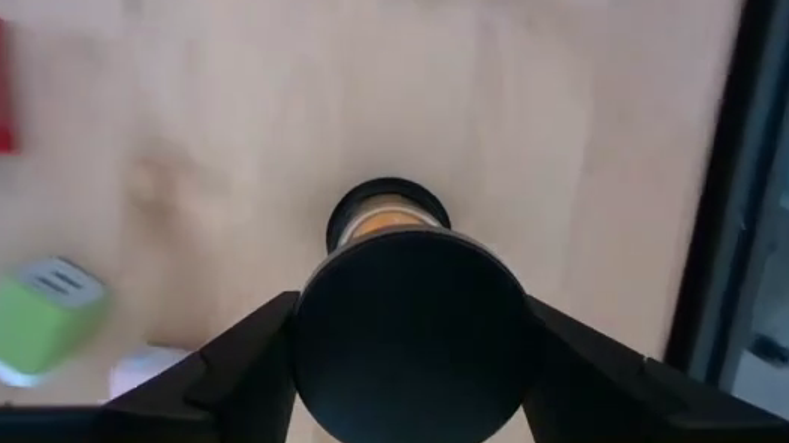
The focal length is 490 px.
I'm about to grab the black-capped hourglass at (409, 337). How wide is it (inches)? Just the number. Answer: 1.8
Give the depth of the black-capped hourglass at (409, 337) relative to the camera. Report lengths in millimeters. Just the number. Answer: 90
